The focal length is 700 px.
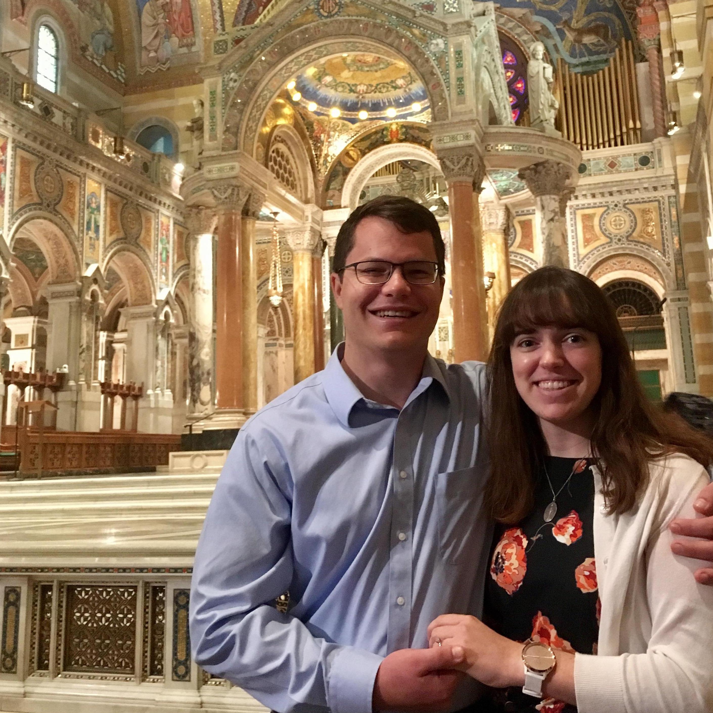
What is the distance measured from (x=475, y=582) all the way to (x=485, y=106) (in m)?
11.5

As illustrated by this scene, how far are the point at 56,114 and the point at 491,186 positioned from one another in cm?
1062

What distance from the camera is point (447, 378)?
6.20 feet

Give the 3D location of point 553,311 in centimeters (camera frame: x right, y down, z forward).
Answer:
(46, -11, 163)

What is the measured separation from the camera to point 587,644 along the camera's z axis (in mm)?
1552

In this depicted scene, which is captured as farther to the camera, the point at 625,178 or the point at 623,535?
the point at 625,178

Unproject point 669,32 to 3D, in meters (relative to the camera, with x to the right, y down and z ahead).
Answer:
(7.73, -8.00, 17.30)

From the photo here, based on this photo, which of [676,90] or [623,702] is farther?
[676,90]

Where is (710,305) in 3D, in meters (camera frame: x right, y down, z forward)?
(7.89, -1.14, 15.59)

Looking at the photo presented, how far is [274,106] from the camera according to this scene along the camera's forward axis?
521 inches

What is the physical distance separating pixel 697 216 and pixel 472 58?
768cm

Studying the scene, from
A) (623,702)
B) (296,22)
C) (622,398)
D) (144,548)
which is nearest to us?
(623,702)

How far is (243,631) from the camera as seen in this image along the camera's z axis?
153cm

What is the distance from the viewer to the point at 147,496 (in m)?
7.43

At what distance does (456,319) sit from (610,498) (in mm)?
9416

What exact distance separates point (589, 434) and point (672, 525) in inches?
13.2

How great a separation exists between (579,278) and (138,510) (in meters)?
5.59

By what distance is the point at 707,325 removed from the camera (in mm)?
15445

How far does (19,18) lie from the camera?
17.5m

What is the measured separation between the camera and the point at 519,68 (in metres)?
20.7

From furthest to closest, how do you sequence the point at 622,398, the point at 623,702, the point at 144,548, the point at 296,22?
the point at 296,22 > the point at 144,548 > the point at 622,398 > the point at 623,702

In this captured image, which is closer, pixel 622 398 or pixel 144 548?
pixel 622 398

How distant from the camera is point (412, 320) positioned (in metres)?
1.71
